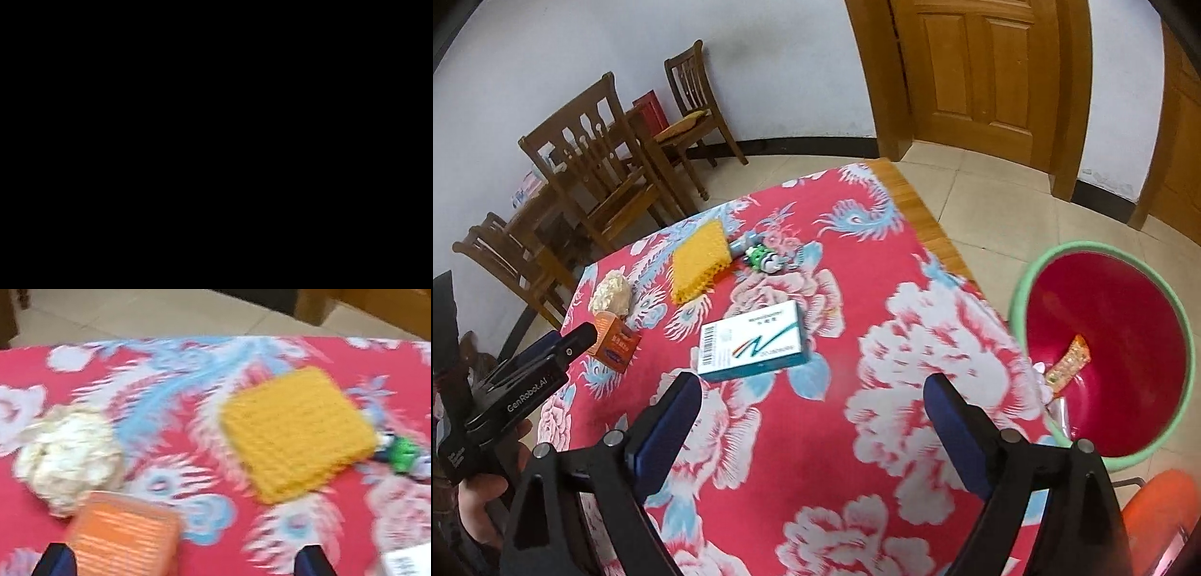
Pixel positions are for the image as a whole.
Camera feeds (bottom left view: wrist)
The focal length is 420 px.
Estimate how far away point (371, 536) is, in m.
0.23
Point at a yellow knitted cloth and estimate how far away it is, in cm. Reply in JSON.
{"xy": [297, 433], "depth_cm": 24.7}
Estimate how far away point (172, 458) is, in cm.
26.0
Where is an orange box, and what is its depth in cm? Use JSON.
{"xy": [124, 562], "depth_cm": 16.1}
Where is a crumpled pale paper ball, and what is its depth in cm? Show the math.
Position in the image: (68, 457)
Endpoints: (24, 484), (114, 429)
Apparent span = sqrt((114 - 24)**2 + (484 - 429)**2) = 105 px
Real span ~ 5.4 cm
Depth = focal length * real span / apparent span = 420 * 5.4 / 105 = 21.6 cm
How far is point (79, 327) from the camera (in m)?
1.41
